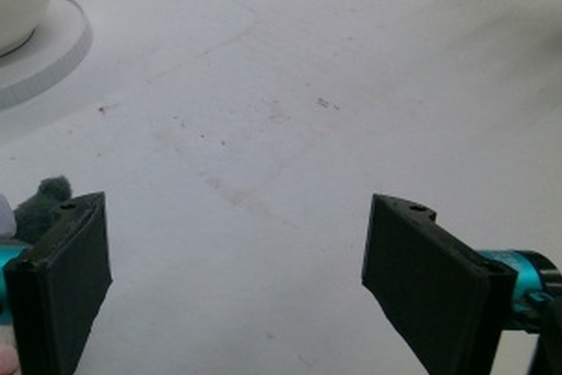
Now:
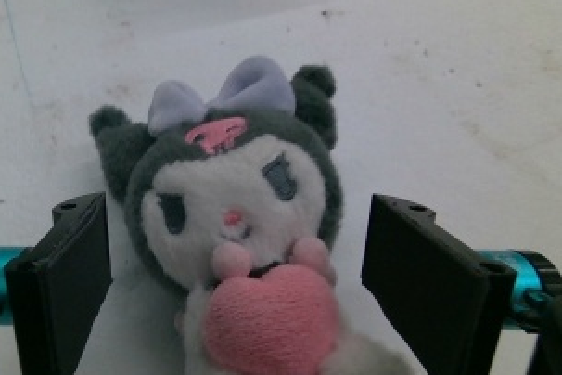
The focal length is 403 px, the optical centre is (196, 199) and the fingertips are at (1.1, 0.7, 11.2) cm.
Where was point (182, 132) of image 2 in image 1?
out of view
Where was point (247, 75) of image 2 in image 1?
out of view
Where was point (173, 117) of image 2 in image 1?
out of view
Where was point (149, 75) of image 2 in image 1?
out of view
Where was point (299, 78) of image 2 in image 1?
[39, 193]
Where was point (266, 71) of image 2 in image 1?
out of view
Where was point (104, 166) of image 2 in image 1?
out of view
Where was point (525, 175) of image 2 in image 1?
[255, 213]
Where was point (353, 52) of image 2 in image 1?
[123, 140]
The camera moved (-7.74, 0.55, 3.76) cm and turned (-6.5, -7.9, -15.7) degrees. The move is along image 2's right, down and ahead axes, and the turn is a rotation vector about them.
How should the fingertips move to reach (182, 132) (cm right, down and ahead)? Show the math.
Match in image 1: out of view, so can't triangulate
Depth by eye ~ 11.1 cm
Right of the camera = (x - centre x) * depth / focal length = (182 - 196) * 11.1 / 403 = -0.4 cm
Down from the camera = (y - centre y) * depth / focal length = (132 - 199) * 11.1 / 403 = -1.8 cm
From the fingertips = (right, down, depth) - fingertips = (-0.4, -1.8, 11.1) - (1.1, 0.7, 11.2) = (-1.5, -2.5, -0.1) cm
Between the fingers? no
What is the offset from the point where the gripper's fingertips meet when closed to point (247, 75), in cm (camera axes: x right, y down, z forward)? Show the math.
Match in image 1: out of view, so can't triangulate
Depth by eye ~ 13.2 cm
Right of the camera = (x - centre x) * depth / focal length = (247 - 196) * 13.2 / 403 = 1.7 cm
Down from the camera = (y - centre y) * depth / focal length = (75 - 199) * 13.2 / 403 = -4.1 cm
From the fingertips = (right, down, depth) - fingertips = (1.7, -4.1, 13.2) - (1.1, 0.7, 11.2) = (0.6, -4.8, 2.0) cm
Between the fingers? no
